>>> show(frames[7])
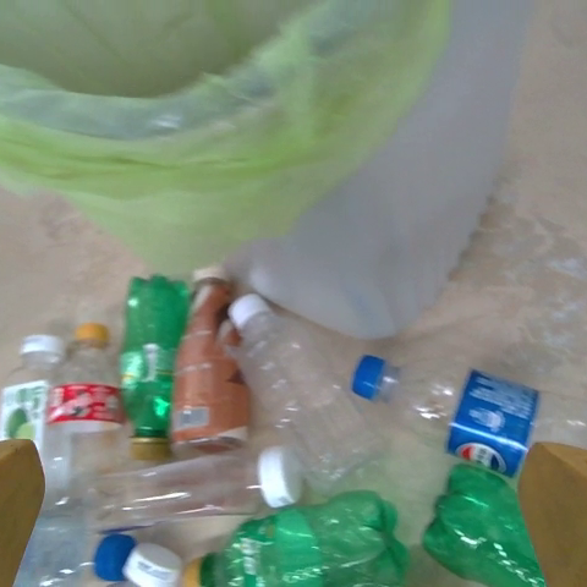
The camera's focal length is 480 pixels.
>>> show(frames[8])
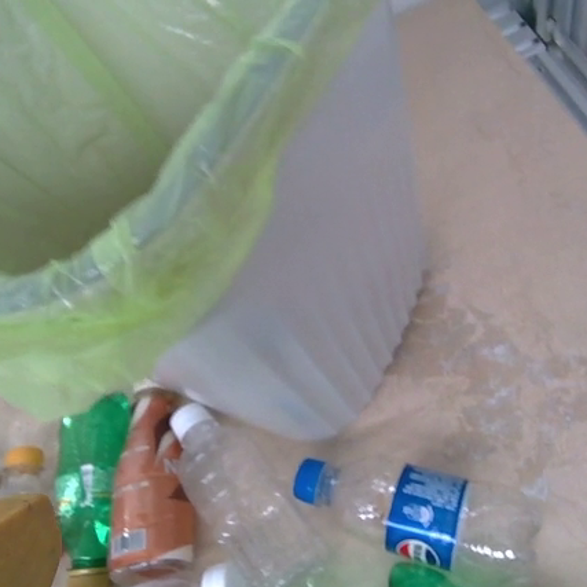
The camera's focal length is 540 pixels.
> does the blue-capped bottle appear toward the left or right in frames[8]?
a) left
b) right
b) right
